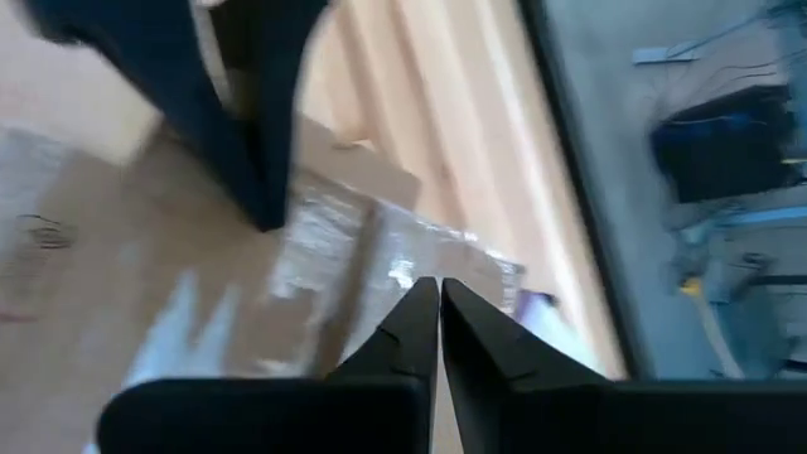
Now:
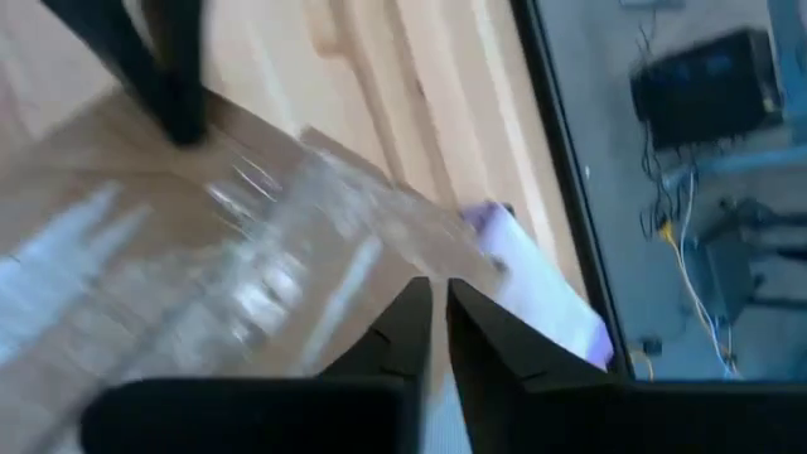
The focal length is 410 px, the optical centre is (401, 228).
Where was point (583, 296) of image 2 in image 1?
hidden
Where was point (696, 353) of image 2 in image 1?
hidden
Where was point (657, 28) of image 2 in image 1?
[670, 85]
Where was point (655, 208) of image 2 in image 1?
[677, 263]
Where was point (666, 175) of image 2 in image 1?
[687, 230]
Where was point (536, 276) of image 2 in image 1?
hidden
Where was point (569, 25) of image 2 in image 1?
[583, 82]
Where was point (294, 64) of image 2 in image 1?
hidden
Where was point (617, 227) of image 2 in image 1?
[638, 283]
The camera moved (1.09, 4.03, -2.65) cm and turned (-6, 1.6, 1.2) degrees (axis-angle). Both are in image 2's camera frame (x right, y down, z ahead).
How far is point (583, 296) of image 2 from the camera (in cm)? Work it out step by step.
Same point in image 1: hidden, so can't triangulate
Estimated depth ≈ 44.8 cm
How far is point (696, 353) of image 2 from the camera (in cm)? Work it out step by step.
Same point in image 1: hidden, so can't triangulate
Estimated depth ≈ 234.1 cm
